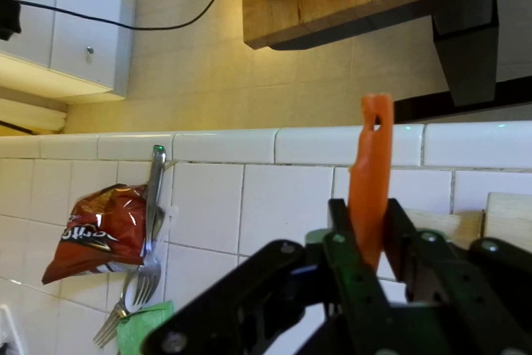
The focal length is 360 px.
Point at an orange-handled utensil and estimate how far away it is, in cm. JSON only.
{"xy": [370, 170], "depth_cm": 15.5}
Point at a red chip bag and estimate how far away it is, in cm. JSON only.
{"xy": [98, 248], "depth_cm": 42.8}
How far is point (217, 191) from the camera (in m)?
0.43
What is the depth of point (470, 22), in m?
0.59
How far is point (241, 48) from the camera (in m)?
1.80
